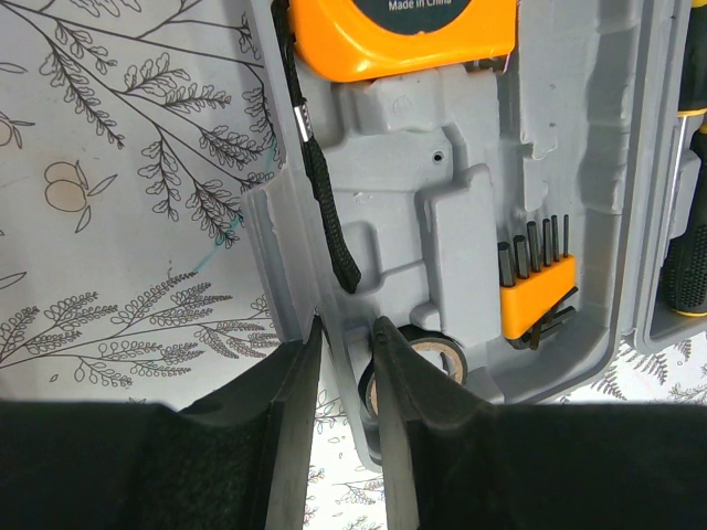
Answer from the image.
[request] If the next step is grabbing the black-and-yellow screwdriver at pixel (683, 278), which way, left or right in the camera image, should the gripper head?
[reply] right
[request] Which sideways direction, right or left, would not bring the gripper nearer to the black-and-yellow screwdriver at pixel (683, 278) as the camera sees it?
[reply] left
